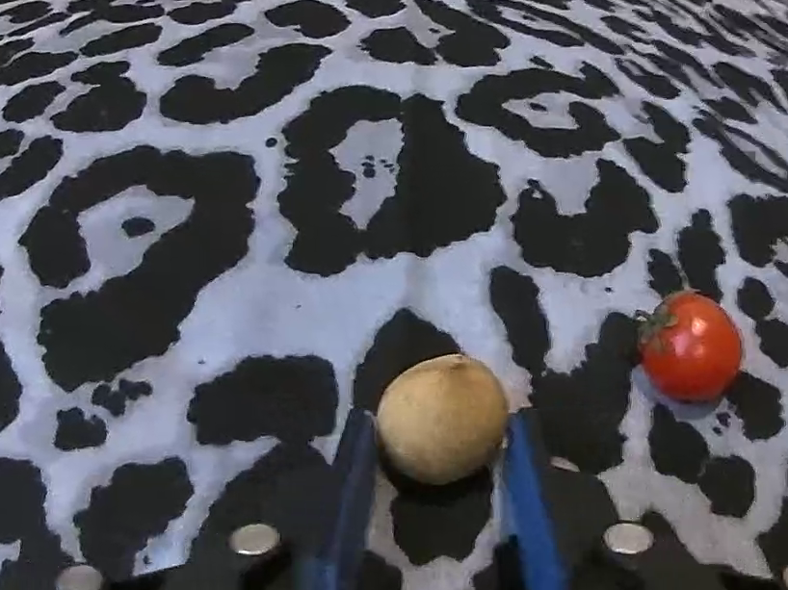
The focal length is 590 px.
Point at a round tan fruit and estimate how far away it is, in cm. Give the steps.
Position in the image: (444, 415)
Edge pixels: (416, 365), (470, 473)
Apparent span = √((470 - 416)² + (473 - 365)²) = 121 px
Physical span ≈ 2.5 cm
Distance from the camera = focal length · physical span / apparent span = 590 · 2.5 / 121 = 12.2 cm
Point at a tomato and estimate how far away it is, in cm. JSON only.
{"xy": [690, 341], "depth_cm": 13.5}
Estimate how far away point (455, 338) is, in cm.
14.6
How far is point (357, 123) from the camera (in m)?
0.184
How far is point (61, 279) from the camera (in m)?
0.134
